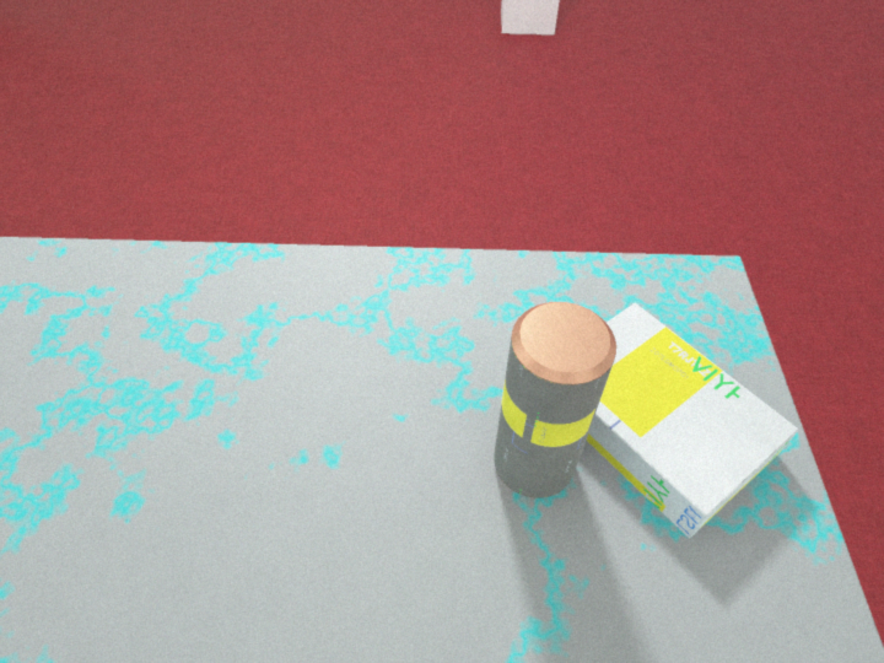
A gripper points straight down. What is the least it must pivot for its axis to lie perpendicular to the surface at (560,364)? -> 1°.
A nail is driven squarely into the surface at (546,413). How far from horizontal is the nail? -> 0°.
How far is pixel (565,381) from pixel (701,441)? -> 14.3 centimeters.
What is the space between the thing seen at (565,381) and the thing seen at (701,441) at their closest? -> 1.3 centimeters.
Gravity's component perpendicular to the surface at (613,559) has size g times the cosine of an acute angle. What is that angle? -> 0°.
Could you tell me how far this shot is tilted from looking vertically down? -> 39°.
